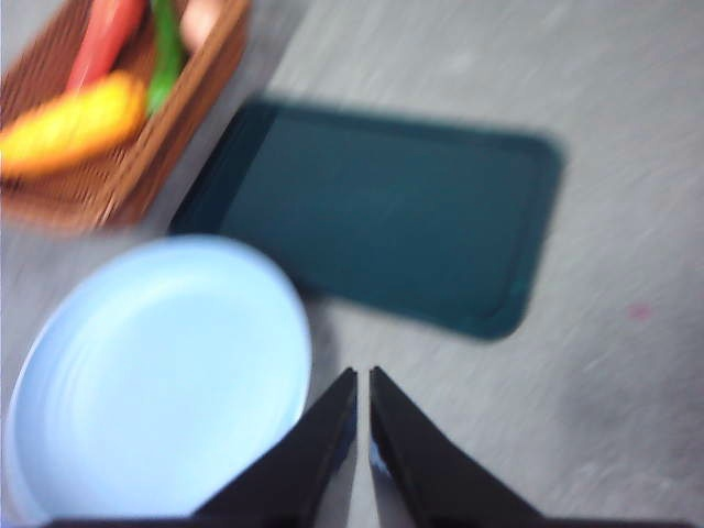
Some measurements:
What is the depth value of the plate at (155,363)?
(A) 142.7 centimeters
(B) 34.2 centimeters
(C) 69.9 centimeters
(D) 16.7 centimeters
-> B
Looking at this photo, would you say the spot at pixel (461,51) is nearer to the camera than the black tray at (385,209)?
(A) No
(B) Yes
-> A
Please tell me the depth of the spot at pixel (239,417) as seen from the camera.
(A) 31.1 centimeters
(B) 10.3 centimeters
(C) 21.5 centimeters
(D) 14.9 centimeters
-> A
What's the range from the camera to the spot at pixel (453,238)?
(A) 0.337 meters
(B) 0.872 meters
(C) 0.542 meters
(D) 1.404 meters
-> A
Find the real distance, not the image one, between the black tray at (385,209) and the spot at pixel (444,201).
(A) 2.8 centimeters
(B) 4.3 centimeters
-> B
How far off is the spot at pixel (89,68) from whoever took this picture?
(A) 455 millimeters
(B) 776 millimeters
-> A
